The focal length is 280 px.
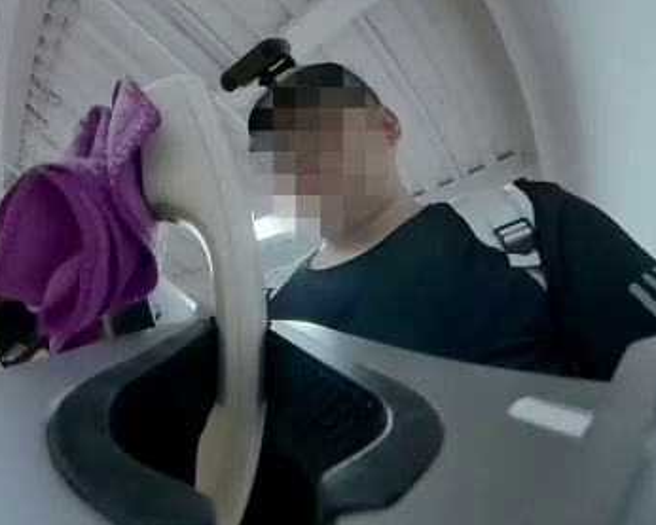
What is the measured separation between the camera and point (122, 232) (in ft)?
0.248

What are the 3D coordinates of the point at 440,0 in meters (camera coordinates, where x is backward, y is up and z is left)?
(-1.150, 1.294, -0.714)

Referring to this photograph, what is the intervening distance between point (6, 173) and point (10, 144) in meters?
0.665

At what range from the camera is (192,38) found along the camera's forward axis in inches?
49.87

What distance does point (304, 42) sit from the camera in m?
1.211

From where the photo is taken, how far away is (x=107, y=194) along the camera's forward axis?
71 millimetres

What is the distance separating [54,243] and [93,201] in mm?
25

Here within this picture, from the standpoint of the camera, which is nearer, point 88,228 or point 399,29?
point 88,228

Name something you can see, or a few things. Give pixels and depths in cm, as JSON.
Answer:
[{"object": "cloth", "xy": [71, 234], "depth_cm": 7.1}, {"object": "cream plastic telephone handset", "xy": [220, 260], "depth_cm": 9.7}]

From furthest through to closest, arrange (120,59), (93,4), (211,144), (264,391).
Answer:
1. (120,59)
2. (93,4)
3. (264,391)
4. (211,144)

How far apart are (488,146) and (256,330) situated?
7.785 ft

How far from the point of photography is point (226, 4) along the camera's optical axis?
3.655ft

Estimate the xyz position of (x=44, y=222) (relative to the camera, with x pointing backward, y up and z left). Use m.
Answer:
(-0.065, 0.008, 0.093)

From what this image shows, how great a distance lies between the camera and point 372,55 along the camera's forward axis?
1437 mm

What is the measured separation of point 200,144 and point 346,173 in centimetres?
24.3

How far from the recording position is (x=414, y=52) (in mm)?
1411

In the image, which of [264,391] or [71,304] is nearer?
[71,304]

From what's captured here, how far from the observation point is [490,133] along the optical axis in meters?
1.876
